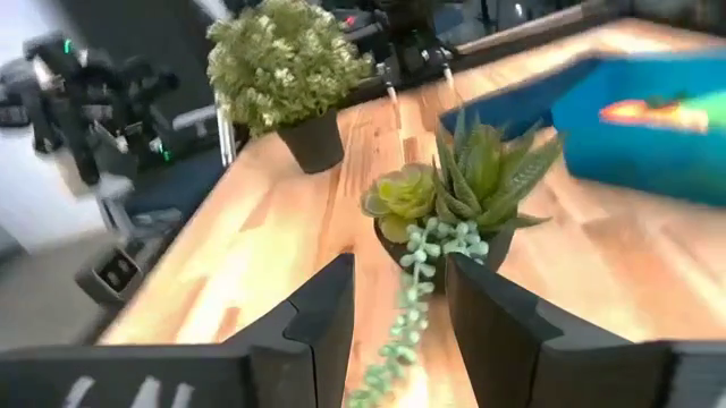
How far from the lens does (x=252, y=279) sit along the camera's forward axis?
366mm

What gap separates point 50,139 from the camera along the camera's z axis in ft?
2.006

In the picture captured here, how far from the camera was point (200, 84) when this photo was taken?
106.83 inches

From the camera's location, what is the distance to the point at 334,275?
3.45 inches

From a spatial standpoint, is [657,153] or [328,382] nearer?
[328,382]

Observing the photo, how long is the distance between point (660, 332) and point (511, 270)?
93mm

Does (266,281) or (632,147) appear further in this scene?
(266,281)

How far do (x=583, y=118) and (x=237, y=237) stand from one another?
392 mm

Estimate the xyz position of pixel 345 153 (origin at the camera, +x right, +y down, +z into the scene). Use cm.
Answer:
(-3.8, -7.6, 54.7)

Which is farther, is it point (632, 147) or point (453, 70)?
point (453, 70)

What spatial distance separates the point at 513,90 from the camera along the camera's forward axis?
50.0cm

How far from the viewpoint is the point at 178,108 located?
265.7cm

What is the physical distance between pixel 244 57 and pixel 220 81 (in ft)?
0.127

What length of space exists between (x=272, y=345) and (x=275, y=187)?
19.22 inches

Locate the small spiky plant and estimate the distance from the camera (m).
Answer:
[461, 186], 0.213 m

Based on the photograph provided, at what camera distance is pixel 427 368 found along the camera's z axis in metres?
0.232

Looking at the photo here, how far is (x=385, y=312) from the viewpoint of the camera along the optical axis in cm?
28.0

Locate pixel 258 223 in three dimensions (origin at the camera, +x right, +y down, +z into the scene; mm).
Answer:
(-139, 23, 455)
